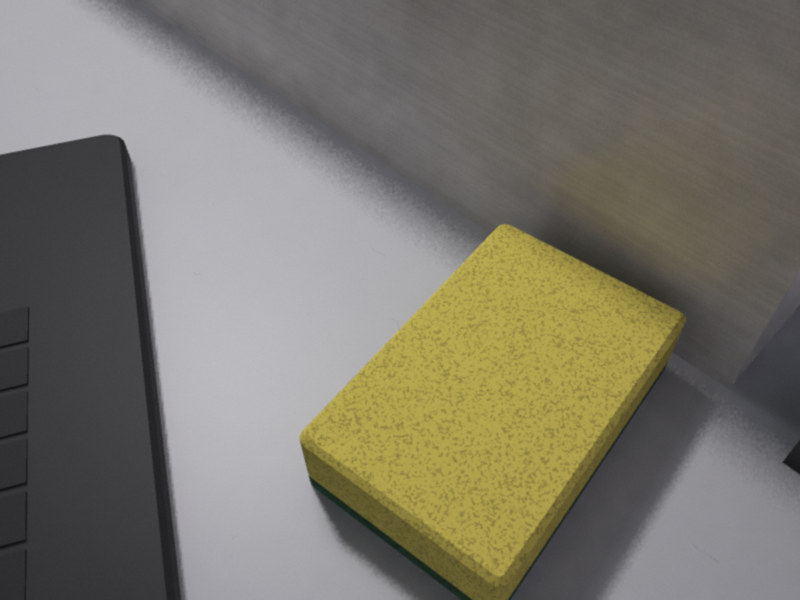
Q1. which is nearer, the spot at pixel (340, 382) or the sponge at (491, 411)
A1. sponge at (491, 411)

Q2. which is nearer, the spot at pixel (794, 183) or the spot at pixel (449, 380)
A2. spot at pixel (794, 183)

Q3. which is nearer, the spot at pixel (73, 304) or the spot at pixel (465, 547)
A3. spot at pixel (465, 547)

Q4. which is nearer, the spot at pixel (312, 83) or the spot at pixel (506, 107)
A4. spot at pixel (506, 107)

